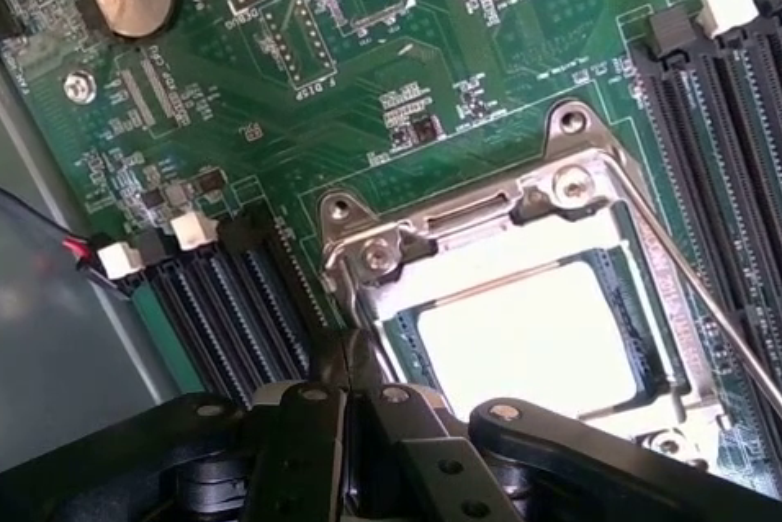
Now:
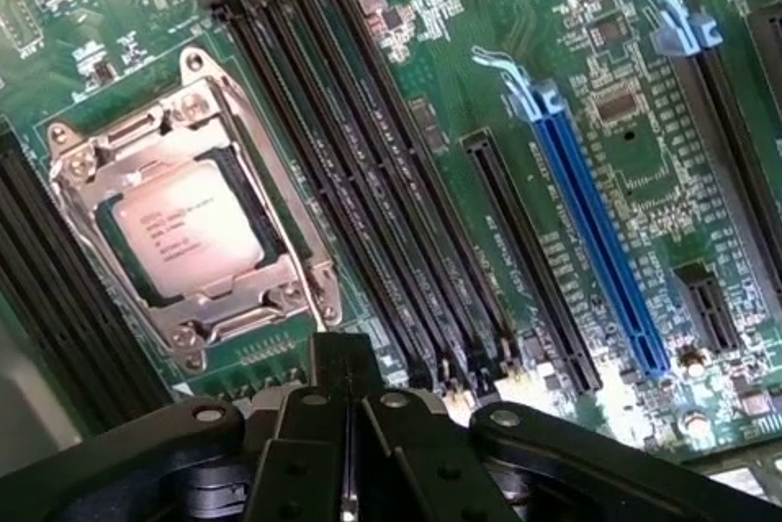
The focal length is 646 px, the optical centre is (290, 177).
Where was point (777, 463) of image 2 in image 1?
out of view
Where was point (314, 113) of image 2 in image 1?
[757, 207]
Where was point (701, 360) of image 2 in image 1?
out of view
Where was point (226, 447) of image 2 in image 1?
on the gripper
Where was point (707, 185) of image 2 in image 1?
out of view
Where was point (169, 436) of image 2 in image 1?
on the gripper
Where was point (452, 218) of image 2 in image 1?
out of view
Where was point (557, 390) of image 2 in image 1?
out of view
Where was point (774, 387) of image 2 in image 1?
out of view
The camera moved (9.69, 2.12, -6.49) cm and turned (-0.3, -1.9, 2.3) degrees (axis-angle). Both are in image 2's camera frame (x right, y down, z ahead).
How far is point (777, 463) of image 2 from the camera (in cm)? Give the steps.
Same point in image 1: out of view, so can't triangulate
Estimated depth ≈ 20.4 cm
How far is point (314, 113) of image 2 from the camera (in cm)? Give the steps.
Same point in image 1: (757, 207)
Lens distortion: small
With the camera's turn undone = (757, 207) rotated by (0.3, 1.9, -2.3) degrees = (791, 185)
Shift in x = 791 - 314 = 477 px
Pixels from centre = 791 - 290 = 501 px
Depth = (focal length * move right - pixels from centre * move ahead) / shift = (646 * 9.69 - 501 * (-6.49)) / 477 = (6259.74 - (-3251.49)) / 477 = 9511.23 / 477 = 19.9 cm
